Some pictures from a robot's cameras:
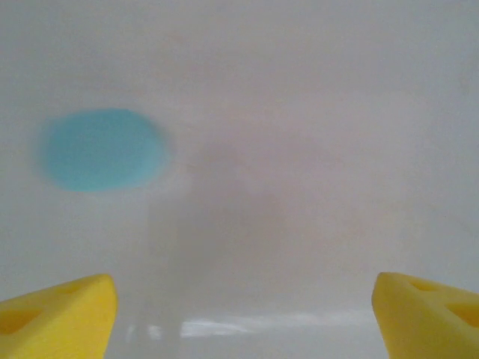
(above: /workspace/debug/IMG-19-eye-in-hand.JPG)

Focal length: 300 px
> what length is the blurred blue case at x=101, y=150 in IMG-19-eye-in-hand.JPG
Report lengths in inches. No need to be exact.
Roughly 3 in.
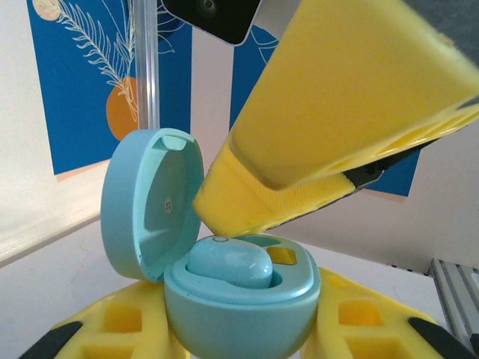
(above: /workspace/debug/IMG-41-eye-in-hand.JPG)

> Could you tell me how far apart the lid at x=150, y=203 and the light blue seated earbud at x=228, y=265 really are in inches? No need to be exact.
Roughly 1 in.
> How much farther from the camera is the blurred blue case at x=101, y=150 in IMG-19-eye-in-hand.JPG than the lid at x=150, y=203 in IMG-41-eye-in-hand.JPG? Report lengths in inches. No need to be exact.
3 in.
